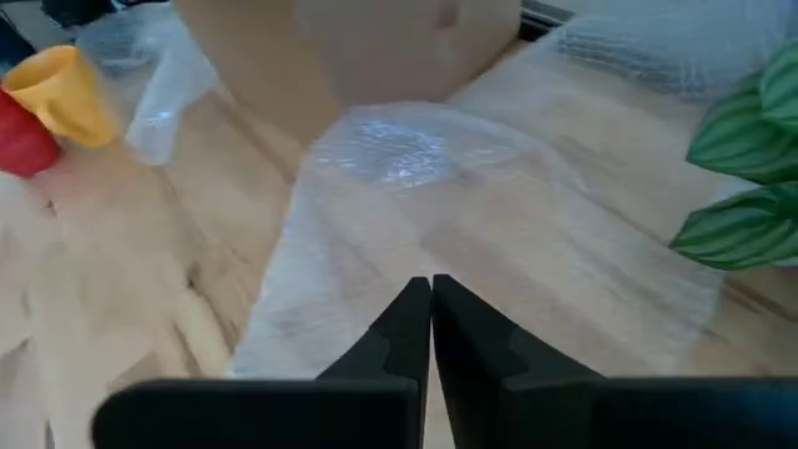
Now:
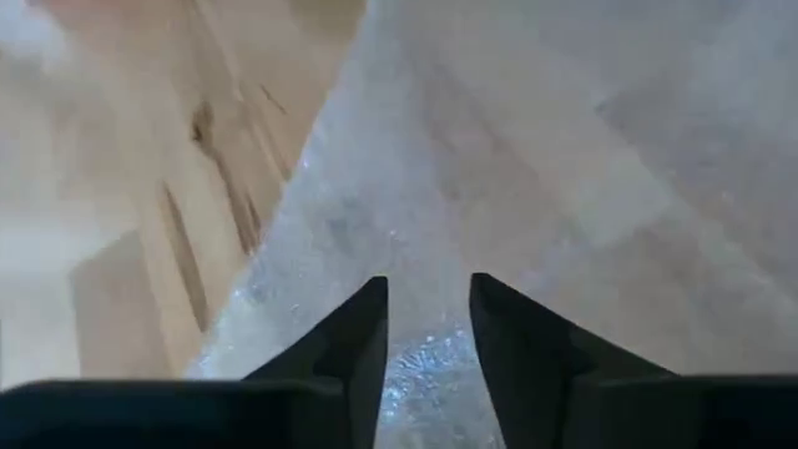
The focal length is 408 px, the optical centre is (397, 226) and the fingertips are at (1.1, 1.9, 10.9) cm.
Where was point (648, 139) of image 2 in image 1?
[444, 255]
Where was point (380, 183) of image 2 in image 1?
[308, 297]
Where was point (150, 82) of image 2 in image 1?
[152, 253]
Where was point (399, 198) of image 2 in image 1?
[319, 304]
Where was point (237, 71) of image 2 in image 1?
[213, 240]
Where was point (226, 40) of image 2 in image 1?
[203, 220]
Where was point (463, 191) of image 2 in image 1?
[351, 294]
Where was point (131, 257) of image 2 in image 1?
[152, 369]
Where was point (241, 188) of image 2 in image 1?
[224, 314]
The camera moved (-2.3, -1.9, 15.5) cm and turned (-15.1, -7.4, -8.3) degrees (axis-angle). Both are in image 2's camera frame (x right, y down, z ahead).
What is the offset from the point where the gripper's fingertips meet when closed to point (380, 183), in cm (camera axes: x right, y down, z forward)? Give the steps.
In image 1: (308, 297)
Lens distortion: small
With the camera's turn undone = (308, 297) rotated by (15.1, 7.4, 8.3) degrees = (361, 179)
Parallax in x = 361 - 380 = -19 px
Pixels from centre = 361 - 397 = -36 px
Depth = (focal length × move right - pixels from centre × move ahead) / parallax = (408 × (-2.3) - (-36) × 15.5) / (-19) = (-938.4 - (-558)) / (-19) = -380.4 / (-19) = 20.0 cm
Right of the camera = (x - centre x) × depth / focal length = (380 - 397) × 20.0 / 408 = -0.8 cm
Down from the camera = (y - centre y) × depth / focal length = (183 - 226) × 20.0 / 408 = -2.1 cm
Offset = (right, down, depth) - fingertips = (-0.8, -2.1, 20.0) - (1.1, 1.9, 10.9) = (-1.9, -4.0, 9.1) cm
Is that point where the fingertips would close? no
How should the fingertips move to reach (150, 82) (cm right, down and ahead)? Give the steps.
In image 1: (152, 253)
Lens distortion: small
With the camera's turn undone = (152, 253) rotated by (15.1, 7.4, 8.3) degrees = (220, 115)
Parallax in x = 220 - 150 = 70 px
Pixels from centre = 220 - 397 = -177 px
Depth = (focal length × move right - pixels from centre × move ahead) / parallax = (408 × (-2.3) - (-177) × 15.5) / 70 = (-938.4 - (-2743.5)) / 70 = 1805.1 / 70 = 25.8 cm
Right of the camera ≈ -15.9 cm
Down from the camera ≈ -9.1 cm
Offset = (right, down, depth) - fingertips = (-15.9, -9.1, 25.8) - (1.1, 1.9, 10.9) = (-17.0, -11.0, 14.9) cm
Is that point where the fingertips would close? no
